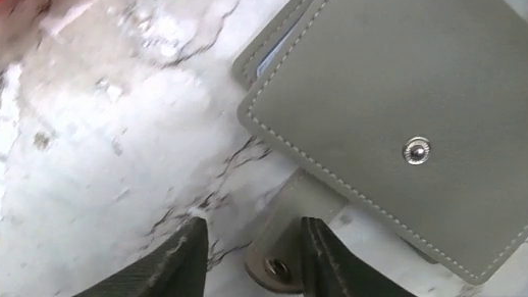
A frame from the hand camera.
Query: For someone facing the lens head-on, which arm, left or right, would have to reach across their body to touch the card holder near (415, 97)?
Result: right
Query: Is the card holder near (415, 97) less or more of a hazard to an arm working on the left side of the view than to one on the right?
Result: less
